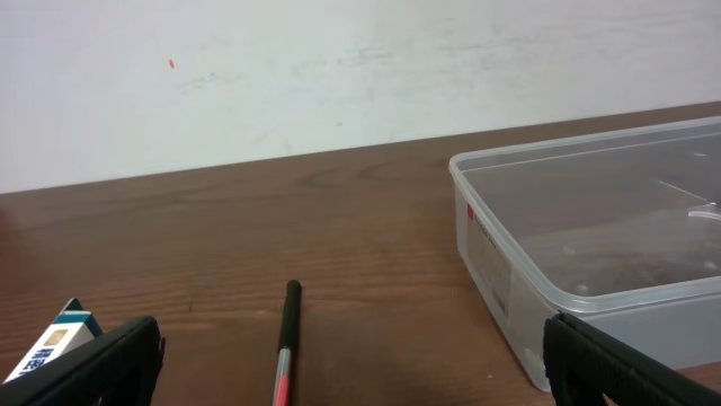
whats the distance gripper tips -> the black rounded tool handle
(A) 45.1 centimetres
(B) 23.1 centimetres
B

